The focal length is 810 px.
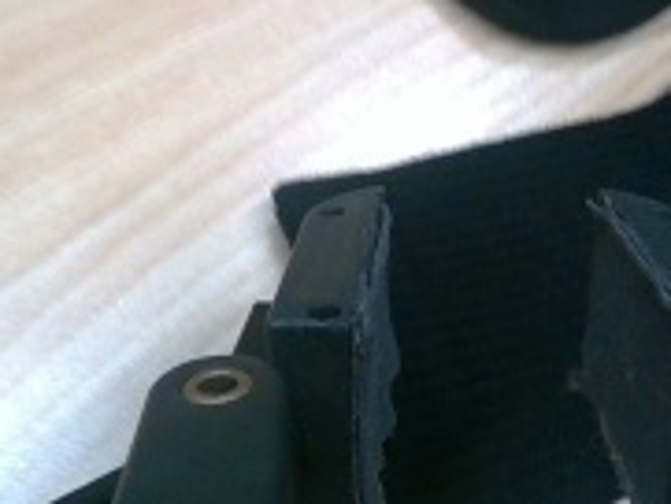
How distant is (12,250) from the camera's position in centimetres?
15.5

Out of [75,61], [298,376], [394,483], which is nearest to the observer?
[298,376]

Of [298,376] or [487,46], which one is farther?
[487,46]

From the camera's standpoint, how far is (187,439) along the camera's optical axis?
0.066 m

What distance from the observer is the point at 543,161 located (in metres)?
0.165

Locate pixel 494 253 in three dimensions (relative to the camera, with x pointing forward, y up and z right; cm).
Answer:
(15.1, 0.0, 3.1)

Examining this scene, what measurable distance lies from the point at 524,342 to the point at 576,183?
0.139 feet

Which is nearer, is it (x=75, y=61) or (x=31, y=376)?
(x=31, y=376)

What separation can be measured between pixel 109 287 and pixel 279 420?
9.2 cm

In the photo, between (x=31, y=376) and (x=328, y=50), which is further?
(x=328, y=50)

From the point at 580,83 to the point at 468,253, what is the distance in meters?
0.058

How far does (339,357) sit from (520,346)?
0.233 feet

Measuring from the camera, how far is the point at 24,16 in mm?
182

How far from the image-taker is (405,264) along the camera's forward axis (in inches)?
5.82

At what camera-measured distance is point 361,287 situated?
81 millimetres

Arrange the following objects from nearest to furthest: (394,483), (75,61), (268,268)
(394,483)
(268,268)
(75,61)

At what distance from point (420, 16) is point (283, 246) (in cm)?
6.9

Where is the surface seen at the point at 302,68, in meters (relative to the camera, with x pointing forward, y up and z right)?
(0.178, 0.040, -0.007)

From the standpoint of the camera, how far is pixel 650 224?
9.2 cm

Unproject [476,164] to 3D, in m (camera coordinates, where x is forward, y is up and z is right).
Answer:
(0.164, 0.018, 0.029)

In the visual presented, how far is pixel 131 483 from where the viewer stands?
61mm

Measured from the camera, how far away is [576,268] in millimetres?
151

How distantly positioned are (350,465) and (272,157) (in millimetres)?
99
